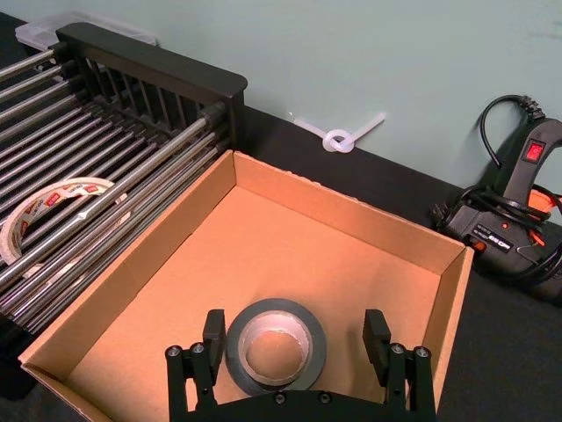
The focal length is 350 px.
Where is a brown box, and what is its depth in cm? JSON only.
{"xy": [256, 232], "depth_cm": 28.7}
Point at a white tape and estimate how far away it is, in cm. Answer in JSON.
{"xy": [54, 193], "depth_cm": 29.0}
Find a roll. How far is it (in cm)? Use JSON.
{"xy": [277, 316], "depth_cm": 22.4}
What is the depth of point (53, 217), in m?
0.28
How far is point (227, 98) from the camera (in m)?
0.26
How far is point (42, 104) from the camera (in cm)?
35.4
